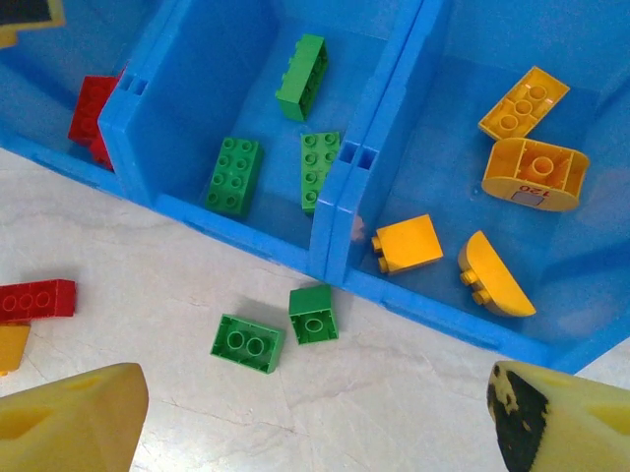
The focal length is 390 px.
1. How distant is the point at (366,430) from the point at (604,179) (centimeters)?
about 23.3 cm
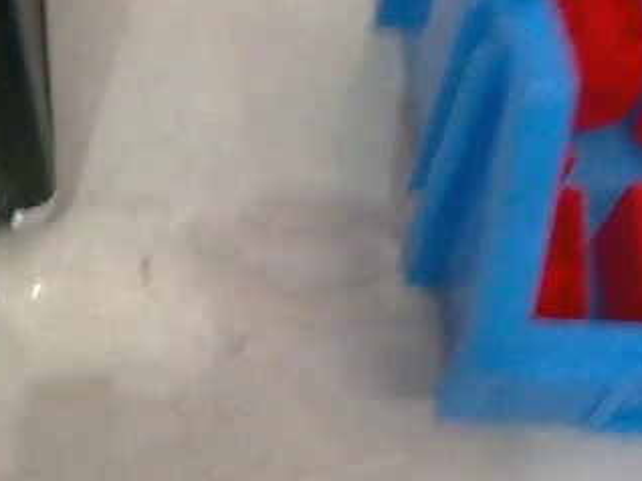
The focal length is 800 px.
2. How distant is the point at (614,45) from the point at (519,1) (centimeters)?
about 12.4 cm
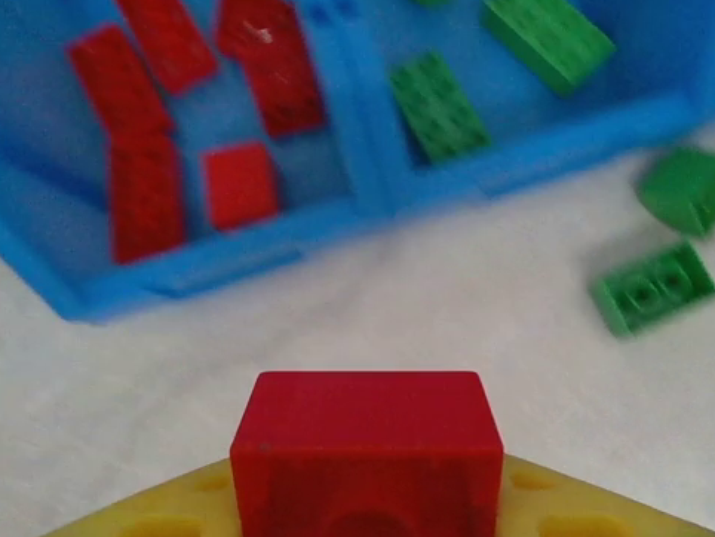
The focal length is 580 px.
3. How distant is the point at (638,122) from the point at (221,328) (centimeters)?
about 22.4 cm
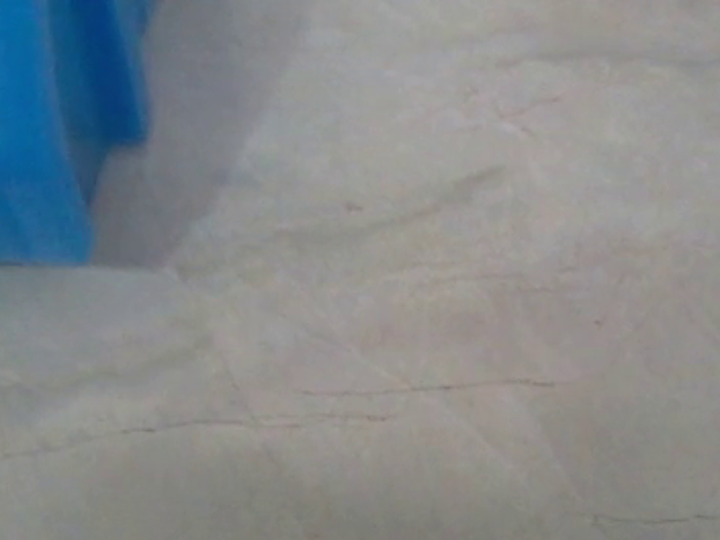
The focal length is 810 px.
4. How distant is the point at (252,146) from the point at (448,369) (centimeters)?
about 8.9 cm
